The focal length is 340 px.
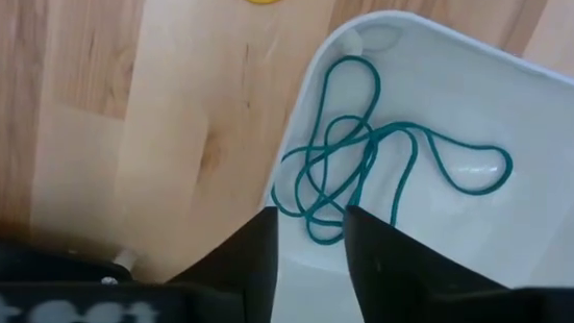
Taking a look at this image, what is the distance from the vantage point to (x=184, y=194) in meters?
0.19

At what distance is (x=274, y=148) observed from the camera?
18.7 cm

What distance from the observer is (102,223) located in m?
0.20

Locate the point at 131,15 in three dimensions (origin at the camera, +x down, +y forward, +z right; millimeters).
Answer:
(-72, 164, -76)

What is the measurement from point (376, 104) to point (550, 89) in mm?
98

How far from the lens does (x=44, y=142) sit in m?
0.18

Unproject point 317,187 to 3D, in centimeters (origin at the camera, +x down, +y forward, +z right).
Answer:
(1.4, 19.0, 1.7)

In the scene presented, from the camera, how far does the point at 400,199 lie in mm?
197

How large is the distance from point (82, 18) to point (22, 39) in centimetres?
3.3

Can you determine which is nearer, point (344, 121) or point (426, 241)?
point (344, 121)

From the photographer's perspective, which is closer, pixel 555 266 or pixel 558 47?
pixel 558 47

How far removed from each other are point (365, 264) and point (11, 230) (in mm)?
211

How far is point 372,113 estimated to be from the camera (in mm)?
181

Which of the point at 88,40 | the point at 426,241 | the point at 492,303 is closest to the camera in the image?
the point at 492,303

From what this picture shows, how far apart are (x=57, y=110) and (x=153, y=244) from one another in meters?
0.09

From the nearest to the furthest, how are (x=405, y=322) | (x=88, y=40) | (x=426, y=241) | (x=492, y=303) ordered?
(x=492, y=303) → (x=405, y=322) → (x=88, y=40) → (x=426, y=241)

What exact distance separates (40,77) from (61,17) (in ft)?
0.11

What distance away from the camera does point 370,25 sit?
17.1 centimetres

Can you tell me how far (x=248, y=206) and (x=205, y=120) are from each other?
5.5 centimetres

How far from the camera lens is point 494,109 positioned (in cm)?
18.5

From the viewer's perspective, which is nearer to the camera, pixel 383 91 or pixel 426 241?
pixel 383 91

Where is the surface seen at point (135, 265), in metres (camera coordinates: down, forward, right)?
(0.063, 0.204, -0.092)

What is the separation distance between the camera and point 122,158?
7.26 inches
